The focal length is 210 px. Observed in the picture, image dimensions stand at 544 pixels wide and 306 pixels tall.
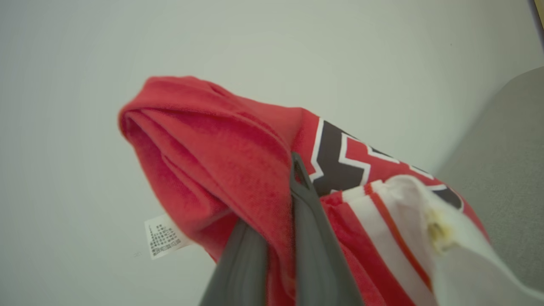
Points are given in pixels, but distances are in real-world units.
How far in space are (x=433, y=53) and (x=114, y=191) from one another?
0.64 metres

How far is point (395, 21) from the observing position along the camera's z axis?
39.8cm

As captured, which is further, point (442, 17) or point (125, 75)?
point (442, 17)

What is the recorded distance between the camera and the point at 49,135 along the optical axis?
273 mm

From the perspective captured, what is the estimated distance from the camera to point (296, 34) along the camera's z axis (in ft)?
1.08

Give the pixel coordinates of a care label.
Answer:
(164, 236)

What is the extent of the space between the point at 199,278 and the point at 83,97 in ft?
0.99

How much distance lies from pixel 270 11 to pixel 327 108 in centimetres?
17.5

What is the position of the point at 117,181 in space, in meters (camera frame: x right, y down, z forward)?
(-0.195, 0.040, 0.262)

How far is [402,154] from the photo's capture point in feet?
1.44

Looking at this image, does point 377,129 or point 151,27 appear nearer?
point 151,27

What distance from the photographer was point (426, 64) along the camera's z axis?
0.44m

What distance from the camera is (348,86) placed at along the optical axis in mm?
376

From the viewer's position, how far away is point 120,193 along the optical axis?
25.9 cm

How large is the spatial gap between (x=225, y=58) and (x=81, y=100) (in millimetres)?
205

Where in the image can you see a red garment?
(237, 148)

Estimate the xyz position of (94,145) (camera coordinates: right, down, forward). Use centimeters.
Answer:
(-24.0, -0.6, 27.8)

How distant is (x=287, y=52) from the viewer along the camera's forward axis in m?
0.33

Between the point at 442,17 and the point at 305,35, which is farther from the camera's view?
the point at 442,17
